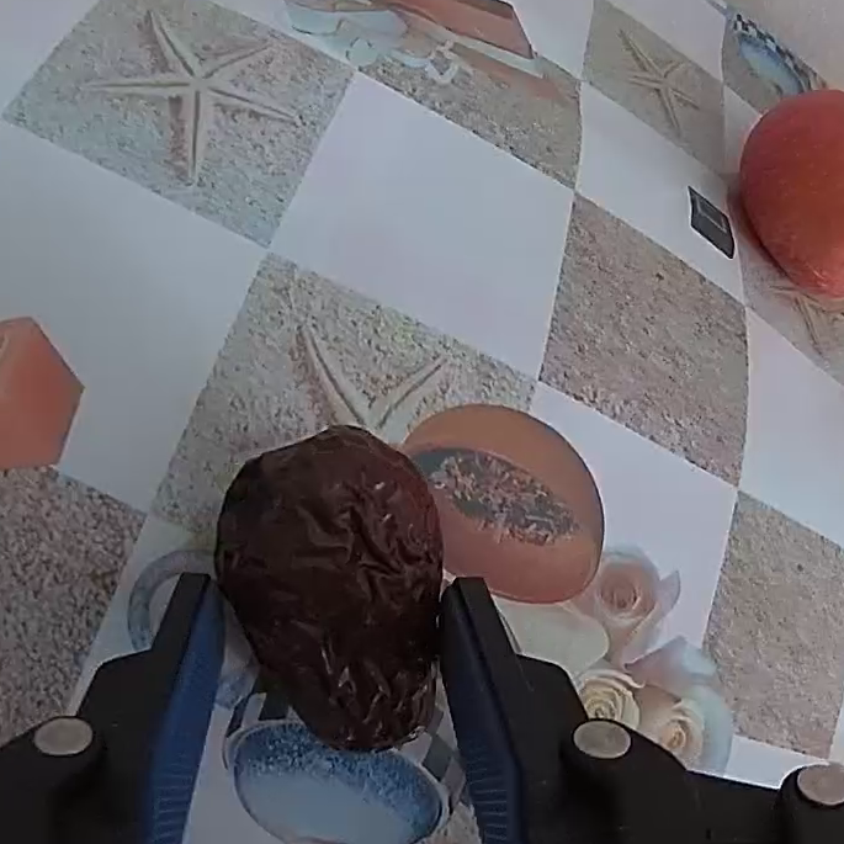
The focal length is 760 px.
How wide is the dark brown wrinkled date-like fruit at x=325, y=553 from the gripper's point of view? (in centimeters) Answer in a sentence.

It's about 3.5 centimetres across.

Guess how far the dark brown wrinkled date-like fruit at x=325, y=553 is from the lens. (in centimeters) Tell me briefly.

About 11.0 centimetres.

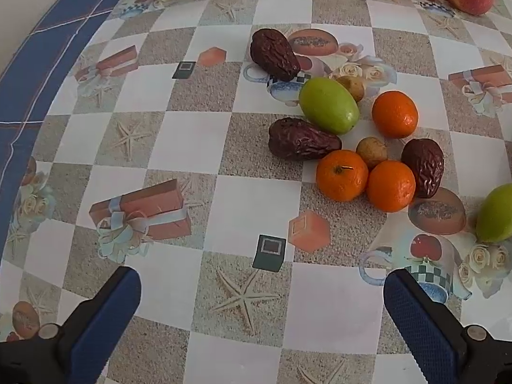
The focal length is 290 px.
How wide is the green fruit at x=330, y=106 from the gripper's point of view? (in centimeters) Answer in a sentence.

It's about 4.9 centimetres across.

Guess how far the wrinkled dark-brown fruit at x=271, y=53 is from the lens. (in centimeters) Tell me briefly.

About 24.4 centimetres.

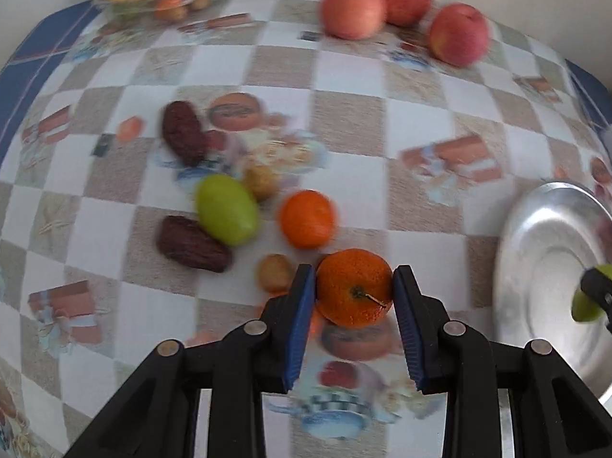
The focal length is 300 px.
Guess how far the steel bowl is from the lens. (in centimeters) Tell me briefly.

About 24.8 centimetres.

